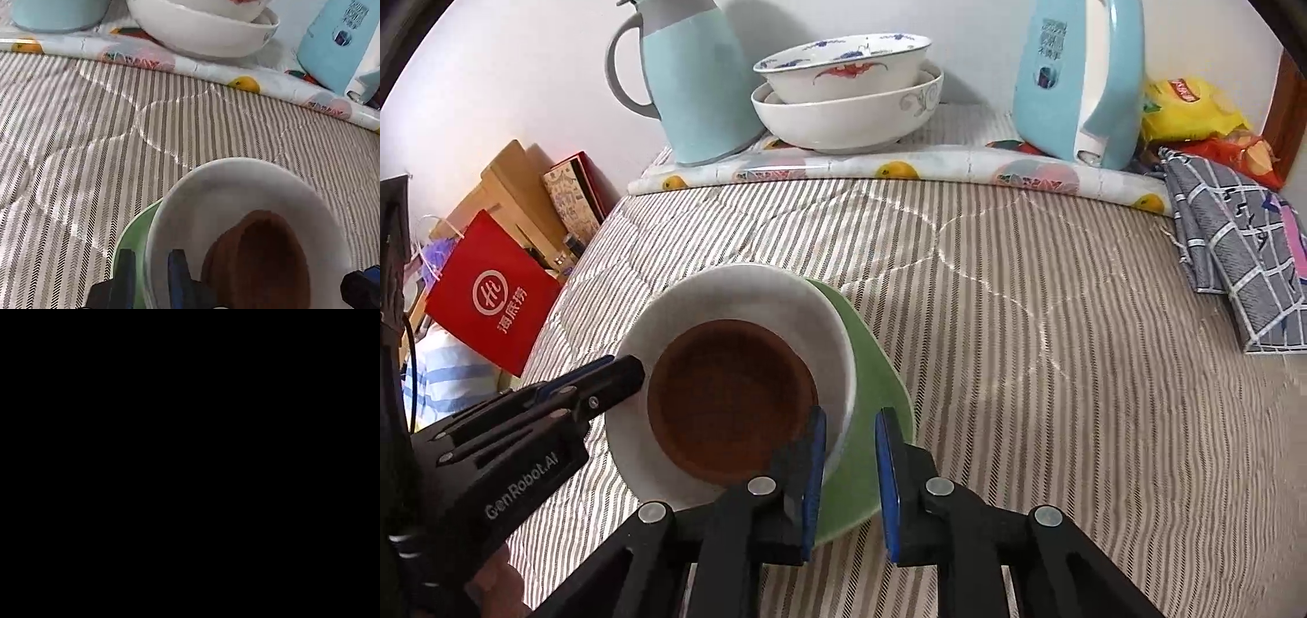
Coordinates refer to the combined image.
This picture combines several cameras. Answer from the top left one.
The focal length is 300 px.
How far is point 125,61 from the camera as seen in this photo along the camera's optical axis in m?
0.301

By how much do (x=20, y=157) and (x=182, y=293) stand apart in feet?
0.617

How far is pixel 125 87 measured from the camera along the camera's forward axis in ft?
0.953

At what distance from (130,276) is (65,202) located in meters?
0.124

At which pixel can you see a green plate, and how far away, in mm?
[139,229], 148 mm

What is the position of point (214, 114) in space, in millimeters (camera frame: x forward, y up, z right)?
(301, 41, 26)

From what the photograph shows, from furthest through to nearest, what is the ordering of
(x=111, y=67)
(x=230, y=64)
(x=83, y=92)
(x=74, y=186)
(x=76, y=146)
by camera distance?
(x=230, y=64) → (x=111, y=67) → (x=83, y=92) → (x=76, y=146) → (x=74, y=186)

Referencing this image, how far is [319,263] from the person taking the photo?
0.523 feet

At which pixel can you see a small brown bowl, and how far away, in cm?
(262,272), 13.9 cm

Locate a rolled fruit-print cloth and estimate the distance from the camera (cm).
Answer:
(155, 58), 30.5 cm

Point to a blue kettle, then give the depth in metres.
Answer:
[363, 36], 0.334 metres

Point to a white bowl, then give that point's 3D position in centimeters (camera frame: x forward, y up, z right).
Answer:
[252,186], at (16.2, -1.7, 3.5)

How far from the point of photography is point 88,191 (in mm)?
210

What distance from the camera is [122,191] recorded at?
218 mm

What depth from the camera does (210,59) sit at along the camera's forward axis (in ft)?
1.064

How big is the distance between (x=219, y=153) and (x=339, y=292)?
161 millimetres

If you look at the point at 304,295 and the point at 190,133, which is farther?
the point at 190,133

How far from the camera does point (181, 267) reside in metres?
0.099

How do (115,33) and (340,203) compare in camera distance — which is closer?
(340,203)

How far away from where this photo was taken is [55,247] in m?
0.176

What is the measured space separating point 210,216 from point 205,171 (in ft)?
0.078

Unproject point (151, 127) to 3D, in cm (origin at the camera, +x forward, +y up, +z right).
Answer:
(26.5, 2.5, -3.5)
